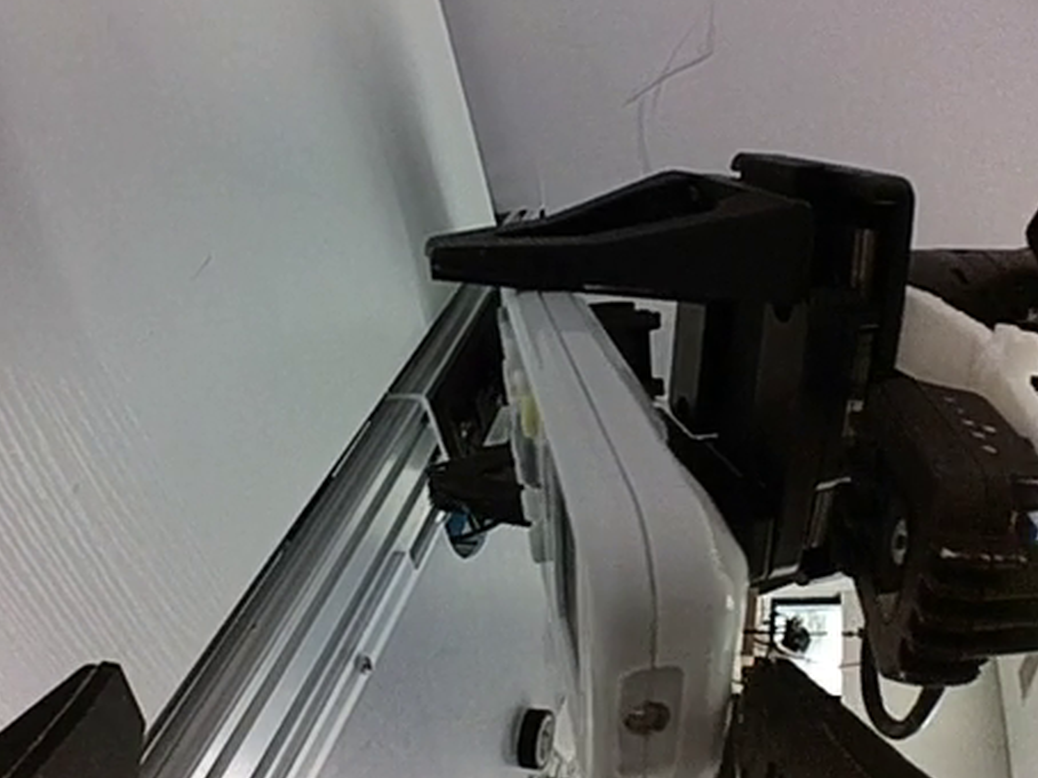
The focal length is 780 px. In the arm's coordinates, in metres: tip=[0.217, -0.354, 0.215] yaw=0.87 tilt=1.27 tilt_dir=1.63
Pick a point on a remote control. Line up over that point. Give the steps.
Remote control: pixel (629, 538)
Spot straight below the gripper: (434, 718)
Offset right in the image ≈ -0.004 m
Offset up in the image ≈ 0.024 m
Image right, in the arm's axes = (cos(yaw), sin(yaw)) = (cos(0.87), sin(0.87)) = (0.645, 0.764)
Image up, in the arm's axes = (-sin(yaw), cos(yaw)) = (-0.764, 0.645)
Move = offset right · image right + offset up · image up = -0.004 · (0.645, 0.764) + 0.024 · (-0.764, 0.645) = (-0.021, 0.012) m
Target = tip + move = (0.217, -0.354) + (-0.021, 0.012) = (0.196, -0.342) m
Length of the move = √((-0.021)² + 0.012²) = 0.024 m
Lined up to begin with (within 0.02 m)? 0.024 ≥ 0.02, so no
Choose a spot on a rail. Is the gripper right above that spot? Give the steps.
Rail: pixel (309, 570)
Spot straight below the gripper: (434, 718)
Offset right in the image ≈ 0.270 m (measured parallel to the ground, though from here the point appears left of the landing spot)
Offset up in the image ≈ 0.003 m
Image right, in the arm's axes = (cos(yaw), sin(yaw)) = (cos(0.87), sin(0.87)) = (0.645, 0.764)
Image up, in the arm's axes = (-sin(yaw), cos(yaw)) = (-0.764, 0.645)
Move = offset right · image right + offset up · image up = 0.270 · (0.645, 0.764) + 0.003 · (-0.764, 0.645) = (0.172, 0.208) m
Target = tip + move = (0.217, -0.354) + (0.172, 0.208) = (0.389, -0.146) m
Length of the move = √(0.172² + 0.208²) = 0.270 m
Lined up (within 0.02 m)? 0.270 ≥ 0.02, so no
